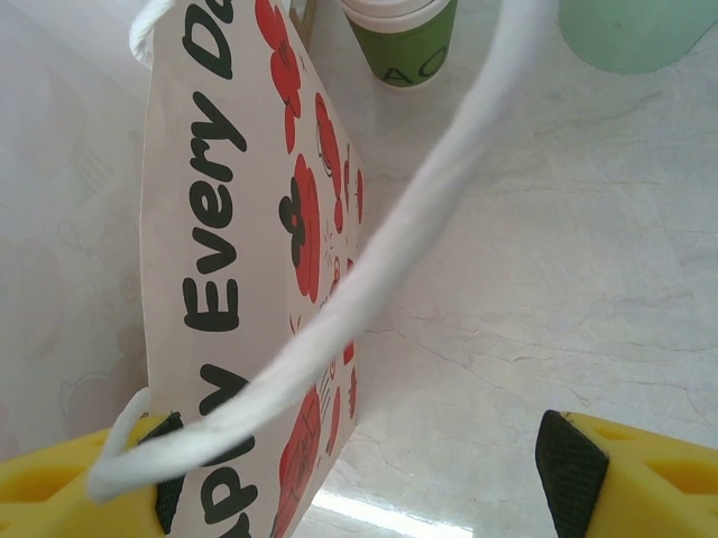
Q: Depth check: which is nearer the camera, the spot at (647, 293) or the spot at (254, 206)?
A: spot at (254, 206)
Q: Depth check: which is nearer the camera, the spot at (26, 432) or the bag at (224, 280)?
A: bag at (224, 280)
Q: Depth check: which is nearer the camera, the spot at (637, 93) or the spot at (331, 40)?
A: spot at (637, 93)
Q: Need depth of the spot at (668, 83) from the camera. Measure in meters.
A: 0.33
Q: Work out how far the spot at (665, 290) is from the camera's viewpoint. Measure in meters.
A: 0.31
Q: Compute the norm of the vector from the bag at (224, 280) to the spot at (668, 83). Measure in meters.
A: 0.37
